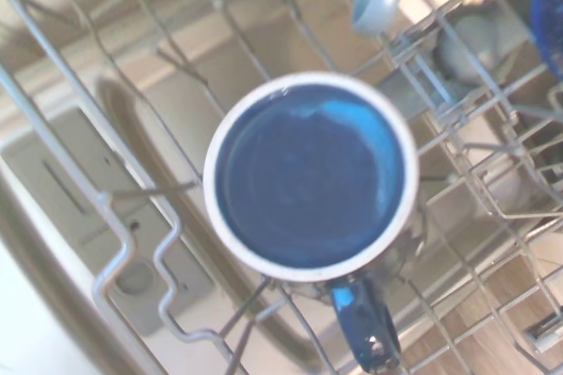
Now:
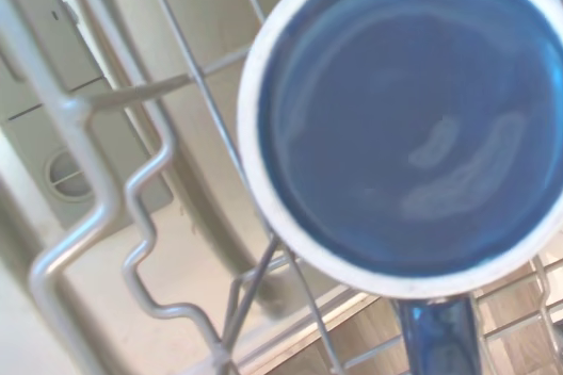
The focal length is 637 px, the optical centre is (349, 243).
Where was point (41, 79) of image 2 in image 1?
[86, 185]
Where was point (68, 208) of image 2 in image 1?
[131, 305]
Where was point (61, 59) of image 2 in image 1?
[113, 190]
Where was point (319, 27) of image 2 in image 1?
[246, 131]
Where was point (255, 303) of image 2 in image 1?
[294, 364]
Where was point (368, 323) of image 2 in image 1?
out of view
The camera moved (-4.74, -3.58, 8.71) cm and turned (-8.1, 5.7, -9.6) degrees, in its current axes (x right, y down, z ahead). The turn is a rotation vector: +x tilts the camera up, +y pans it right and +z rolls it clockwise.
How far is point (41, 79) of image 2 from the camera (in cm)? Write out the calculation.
Match in image 1: (86, 185)
Lens distortion: small
With the camera's turn undone = (86, 185) rotated by (8.1, -5.7, 9.6) degrees = (22, 35)
Shift in y = 35 - 79 = -44 px
Pixels from centre = 35 - 243 = -208 px
Depth = (focal length * move down - pixels from centre * move ahead) / shift = (637 * (-3.58) - (-208) * 8.71) / (-44) = (-2280.46 - (-1811.68)) / (-44) = -468.78 / (-44) = 10.7 cm
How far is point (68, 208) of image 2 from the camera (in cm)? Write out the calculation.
Match in image 1: (131, 305)
Lens distortion: small
With the camera's turn undone = (131, 305) rotated by (8.1, -5.7, 9.6) degrees = (58, 172)
Shift in y = 172 - 208 = -36 px
Pixels from centre = 172 - 243 = -71 px
Depth = (focal length * move down - pixels from centre * move ahead) / shift = (637 * (-3.58) - (-71) * 8.71) / (-36) = (-2280.46 - (-618.41)) / (-36) = -1662.05 / (-36) = 46.2 cm
